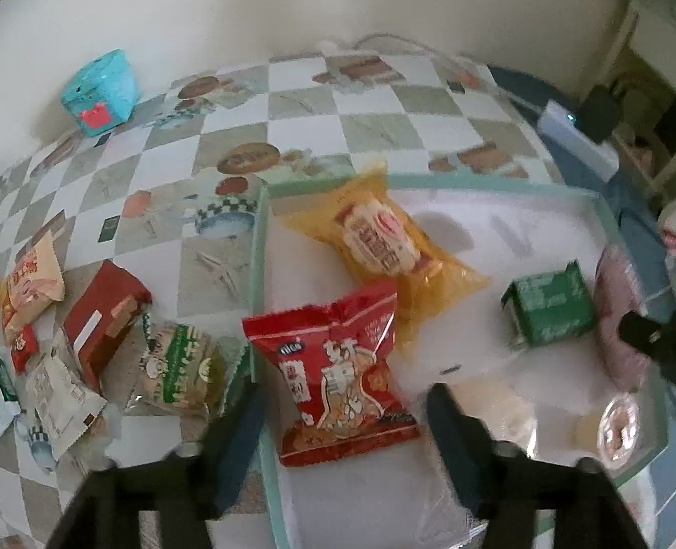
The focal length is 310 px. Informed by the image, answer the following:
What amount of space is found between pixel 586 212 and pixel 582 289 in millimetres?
113

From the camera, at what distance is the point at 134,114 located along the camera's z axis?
29.5 centimetres

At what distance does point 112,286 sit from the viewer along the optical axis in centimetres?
16.5

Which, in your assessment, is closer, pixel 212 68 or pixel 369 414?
pixel 369 414

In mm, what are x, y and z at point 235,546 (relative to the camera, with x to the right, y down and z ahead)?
(-61, 153, 120)

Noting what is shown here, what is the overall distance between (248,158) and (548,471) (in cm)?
27.3

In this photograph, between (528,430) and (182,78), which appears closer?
(528,430)

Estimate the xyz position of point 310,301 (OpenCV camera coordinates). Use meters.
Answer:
(-0.016, 0.016, 0.184)

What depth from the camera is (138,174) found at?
241 millimetres

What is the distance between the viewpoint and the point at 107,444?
0.141 meters

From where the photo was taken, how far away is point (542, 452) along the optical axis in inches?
5.61

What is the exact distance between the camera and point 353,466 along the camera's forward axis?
14.4cm

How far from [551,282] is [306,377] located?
0.160 meters

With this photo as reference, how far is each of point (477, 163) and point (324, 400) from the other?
236 millimetres

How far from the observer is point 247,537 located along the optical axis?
124 millimetres

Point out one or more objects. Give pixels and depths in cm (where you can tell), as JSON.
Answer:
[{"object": "orange snack bag", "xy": [386, 245], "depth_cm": 15.0}, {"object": "green carton", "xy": [548, 306], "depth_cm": 15.8}, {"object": "shallow white tray", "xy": [265, 447]}, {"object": "bench", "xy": [386, 113], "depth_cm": 27.4}, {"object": "small teal box", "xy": [100, 90]}, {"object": "red snack packet", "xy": [341, 382], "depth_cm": 12.3}]

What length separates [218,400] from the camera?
0.147 meters

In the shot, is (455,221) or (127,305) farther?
(455,221)
